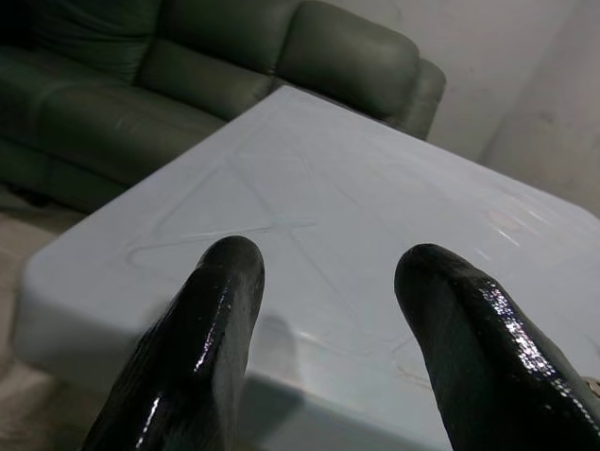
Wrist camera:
<question>Which is nearest the camera out of pixel [282, 268] and pixel [299, 372]?</question>
<answer>pixel [299, 372]</answer>
<question>Along the viewing direction, how far away is pixel [149, 193] in cm? Leave out the unit.</question>
<answer>24.3</answer>
<question>If I'm looking through this camera, how far away is pixel [569, 222] in cm? Leave out the unit.</question>
<answer>70.7</answer>
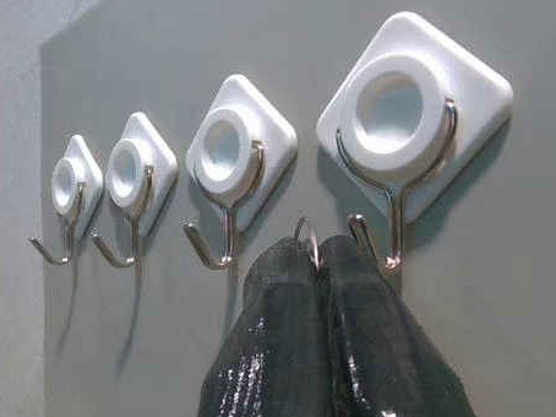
<question>Which is nearest the camera out of pixel [332, 103] and pixel [110, 239]?</question>
<answer>pixel [332, 103]</answer>
<question>Along the viewing direction, how far away is pixel [439, 254] in cm? Leave out the unit.</question>
<answer>11.5</answer>
<question>If I'm looking through this camera, how far away is pixel [75, 79] in cm? Leave out the unit.</question>
<answer>25.2</answer>
